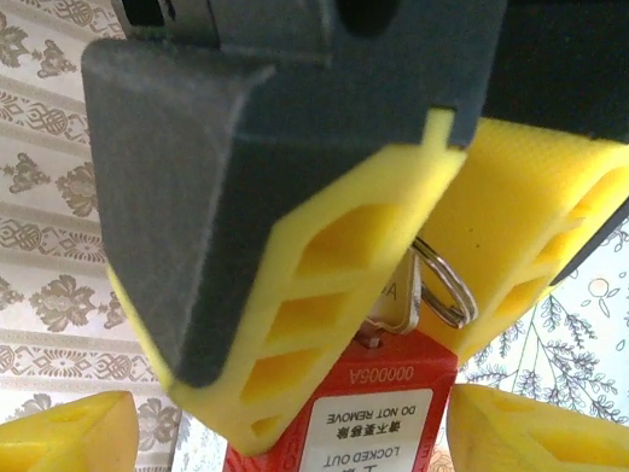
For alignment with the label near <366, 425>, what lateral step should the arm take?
With respect to the gripper tips, the lateral displacement of the label near <366, 425> is 1.4 centimetres to the right.
